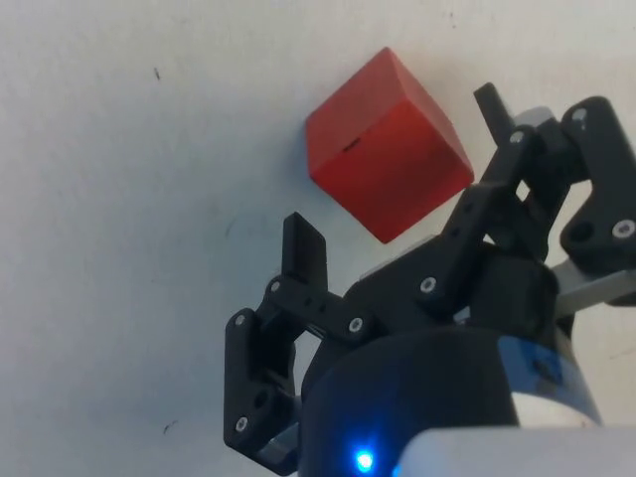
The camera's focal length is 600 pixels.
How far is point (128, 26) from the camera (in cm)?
24.9
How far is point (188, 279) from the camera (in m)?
0.334
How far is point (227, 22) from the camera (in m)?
0.250
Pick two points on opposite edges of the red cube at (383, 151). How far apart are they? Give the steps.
Actual size ≈ 6.8 cm
Edges: (333, 93), (433, 209)
Apparent size = √((433 − 333)² + (209 − 93)²) = 153 px
